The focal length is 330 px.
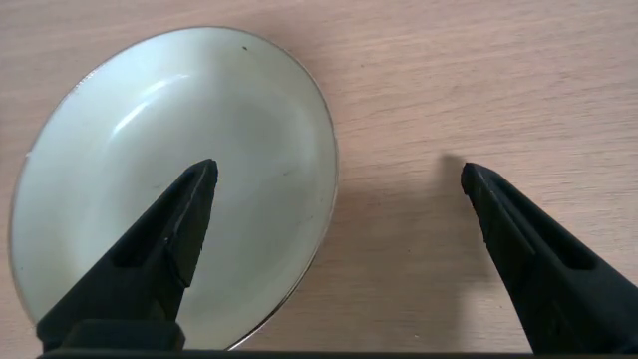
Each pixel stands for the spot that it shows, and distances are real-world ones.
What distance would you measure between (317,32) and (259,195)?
100 millimetres

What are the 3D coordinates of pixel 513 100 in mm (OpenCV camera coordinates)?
(94, -38, 156)

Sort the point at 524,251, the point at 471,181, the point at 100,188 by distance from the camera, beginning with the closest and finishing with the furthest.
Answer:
the point at 524,251, the point at 471,181, the point at 100,188

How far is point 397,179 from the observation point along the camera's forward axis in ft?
0.514

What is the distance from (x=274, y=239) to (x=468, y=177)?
0.290 feet

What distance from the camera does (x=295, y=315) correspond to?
14.2 centimetres

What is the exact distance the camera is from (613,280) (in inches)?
2.84

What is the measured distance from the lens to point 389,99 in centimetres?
17.1

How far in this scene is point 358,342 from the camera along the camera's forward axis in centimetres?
13.4

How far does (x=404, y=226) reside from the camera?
0.148 m

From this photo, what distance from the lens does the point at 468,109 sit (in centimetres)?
16.0

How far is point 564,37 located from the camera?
160 mm

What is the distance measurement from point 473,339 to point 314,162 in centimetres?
9.7

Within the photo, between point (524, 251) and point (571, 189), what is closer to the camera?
point (524, 251)

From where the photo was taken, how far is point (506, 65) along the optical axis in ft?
0.530

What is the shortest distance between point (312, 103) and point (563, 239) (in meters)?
0.109

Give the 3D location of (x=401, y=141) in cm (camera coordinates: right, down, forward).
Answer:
(4.1, -1.9, 16.3)

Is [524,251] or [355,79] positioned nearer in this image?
[524,251]

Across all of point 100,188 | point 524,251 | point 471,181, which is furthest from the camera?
point 100,188

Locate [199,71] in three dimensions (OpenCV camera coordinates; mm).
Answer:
(-63, -57, 173)

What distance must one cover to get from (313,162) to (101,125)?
0.116 meters
